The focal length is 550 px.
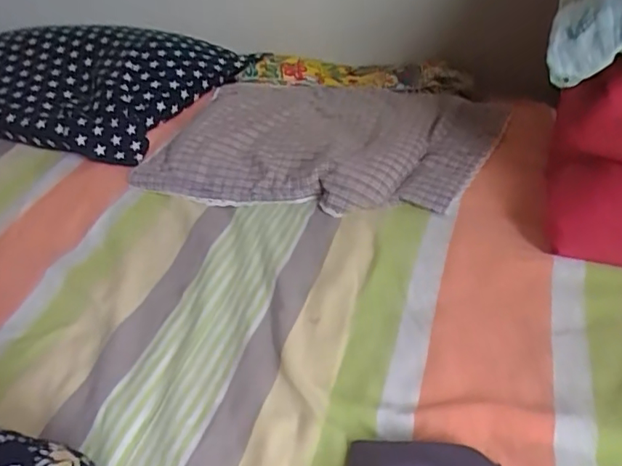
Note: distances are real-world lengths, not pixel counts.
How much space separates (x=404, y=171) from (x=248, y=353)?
332 mm

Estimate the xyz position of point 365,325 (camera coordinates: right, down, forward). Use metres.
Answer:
(0.056, 0.094, 0.554)

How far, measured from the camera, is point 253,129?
2.698 feet

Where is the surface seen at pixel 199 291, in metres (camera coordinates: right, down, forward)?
(-0.128, 0.067, 0.631)

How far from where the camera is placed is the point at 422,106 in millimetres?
864

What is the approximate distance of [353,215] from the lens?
2.262 feet

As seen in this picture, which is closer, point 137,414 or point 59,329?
point 137,414

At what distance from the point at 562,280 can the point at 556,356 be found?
0.10 meters

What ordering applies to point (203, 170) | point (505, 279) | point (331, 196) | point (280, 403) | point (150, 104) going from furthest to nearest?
1. point (150, 104)
2. point (203, 170)
3. point (331, 196)
4. point (505, 279)
5. point (280, 403)

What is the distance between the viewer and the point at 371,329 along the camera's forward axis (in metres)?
0.55

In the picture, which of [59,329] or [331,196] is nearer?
[59,329]

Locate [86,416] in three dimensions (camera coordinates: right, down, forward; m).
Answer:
(-0.206, 0.168, 0.506)

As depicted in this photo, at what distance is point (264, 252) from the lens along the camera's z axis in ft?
2.17

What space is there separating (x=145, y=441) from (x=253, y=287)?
19.8cm

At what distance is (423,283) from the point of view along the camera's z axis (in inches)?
23.08

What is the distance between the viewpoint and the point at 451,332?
1.750ft

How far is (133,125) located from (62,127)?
4.06 inches

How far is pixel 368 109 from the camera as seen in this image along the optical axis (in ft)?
2.91

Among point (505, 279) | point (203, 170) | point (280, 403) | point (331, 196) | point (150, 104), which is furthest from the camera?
point (150, 104)

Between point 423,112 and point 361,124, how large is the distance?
9.8 cm

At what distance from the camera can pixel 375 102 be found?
2.997 ft

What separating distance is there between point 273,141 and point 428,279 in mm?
340
